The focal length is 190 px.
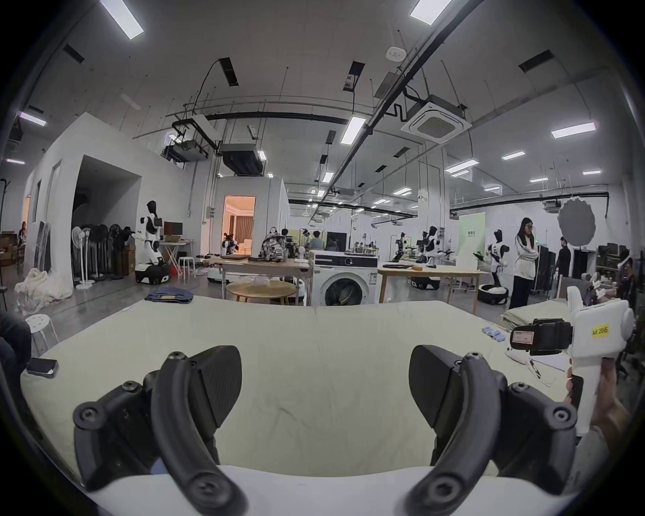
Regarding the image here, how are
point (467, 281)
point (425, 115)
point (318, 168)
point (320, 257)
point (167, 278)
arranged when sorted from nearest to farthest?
point (320, 257)
point (425, 115)
point (167, 278)
point (467, 281)
point (318, 168)

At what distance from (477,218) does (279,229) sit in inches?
248.30

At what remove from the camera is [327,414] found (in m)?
0.352

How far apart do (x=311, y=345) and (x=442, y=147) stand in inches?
338.57

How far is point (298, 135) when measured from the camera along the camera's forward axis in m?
6.748

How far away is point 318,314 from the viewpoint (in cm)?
101.7

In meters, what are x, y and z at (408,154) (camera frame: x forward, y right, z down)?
(7.221, 3.836, -4.686)

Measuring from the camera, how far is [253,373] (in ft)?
1.550

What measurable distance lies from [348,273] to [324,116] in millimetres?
3797

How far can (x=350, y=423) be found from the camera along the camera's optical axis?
0.325m

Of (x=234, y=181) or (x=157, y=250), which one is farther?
(x=234, y=181)

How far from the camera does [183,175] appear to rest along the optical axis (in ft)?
15.569

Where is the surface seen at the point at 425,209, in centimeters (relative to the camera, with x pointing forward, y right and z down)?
(640.8, 386.7, -183.5)

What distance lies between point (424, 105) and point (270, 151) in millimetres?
7631

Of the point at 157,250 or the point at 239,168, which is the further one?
the point at 239,168

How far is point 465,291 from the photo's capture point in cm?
408.7

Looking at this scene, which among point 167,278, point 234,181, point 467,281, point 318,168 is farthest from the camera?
point 318,168

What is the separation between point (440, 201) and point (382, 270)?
634.5 cm

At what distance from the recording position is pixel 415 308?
1.142 metres

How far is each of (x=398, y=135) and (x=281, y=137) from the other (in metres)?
4.712

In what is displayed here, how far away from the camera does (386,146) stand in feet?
22.962

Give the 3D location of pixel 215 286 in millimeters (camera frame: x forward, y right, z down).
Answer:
(3305, -2061, 539)
